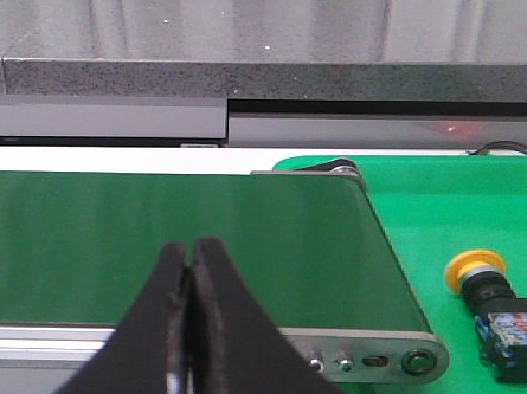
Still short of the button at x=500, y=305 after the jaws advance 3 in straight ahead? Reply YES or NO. YES
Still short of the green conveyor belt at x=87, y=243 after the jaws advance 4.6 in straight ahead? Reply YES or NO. YES
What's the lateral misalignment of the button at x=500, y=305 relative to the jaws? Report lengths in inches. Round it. 7 in to the right
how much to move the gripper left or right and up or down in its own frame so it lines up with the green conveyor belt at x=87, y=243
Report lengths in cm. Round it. 6 cm to the left, then 11 cm down
